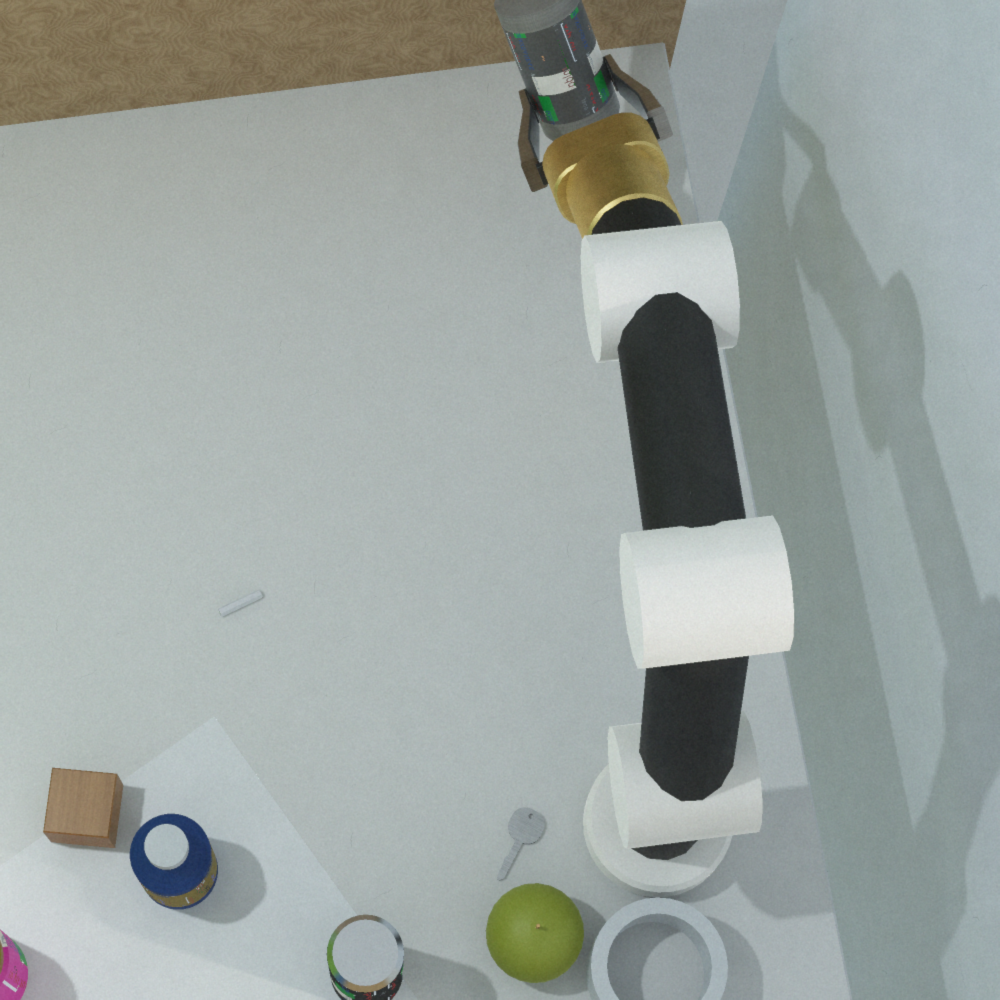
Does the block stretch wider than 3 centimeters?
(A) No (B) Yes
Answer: (B) Yes
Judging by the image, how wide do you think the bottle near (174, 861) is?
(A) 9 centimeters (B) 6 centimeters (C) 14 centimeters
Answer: (B) 6 centimeters
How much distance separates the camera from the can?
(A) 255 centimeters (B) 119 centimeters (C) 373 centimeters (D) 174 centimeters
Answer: (D) 174 centimeters
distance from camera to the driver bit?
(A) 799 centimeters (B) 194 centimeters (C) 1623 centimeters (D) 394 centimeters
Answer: (B) 194 centimeters
